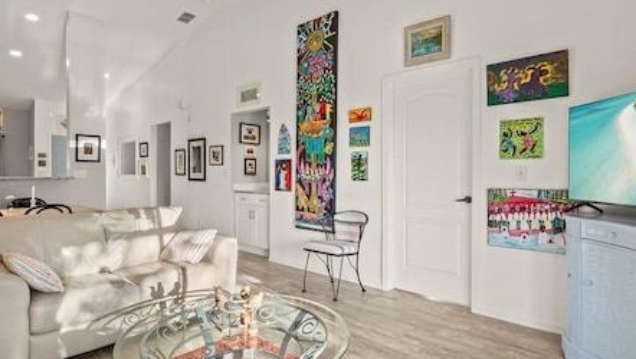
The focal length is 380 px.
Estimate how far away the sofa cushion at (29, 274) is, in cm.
226.5
